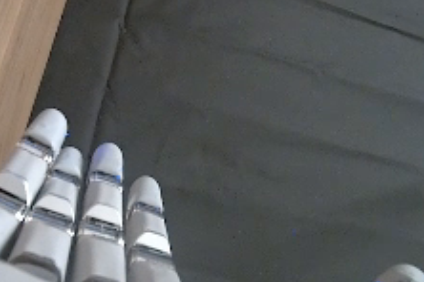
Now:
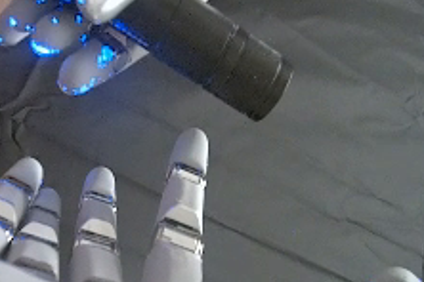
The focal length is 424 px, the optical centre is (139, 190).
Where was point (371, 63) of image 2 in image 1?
out of view
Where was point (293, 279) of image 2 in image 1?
out of view
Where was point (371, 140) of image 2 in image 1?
out of view
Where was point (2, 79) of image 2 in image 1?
out of view
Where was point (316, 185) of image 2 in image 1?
out of view
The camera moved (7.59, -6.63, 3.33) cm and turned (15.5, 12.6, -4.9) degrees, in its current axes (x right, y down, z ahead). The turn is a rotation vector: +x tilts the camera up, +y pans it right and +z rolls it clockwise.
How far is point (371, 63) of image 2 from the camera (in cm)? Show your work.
Match in image 1: out of view, so can't triangulate
Depth by eye ~ 85.7 cm
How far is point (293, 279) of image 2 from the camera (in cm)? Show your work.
Match in image 1: out of view, so can't triangulate
Depth by eye ~ 68.3 cm
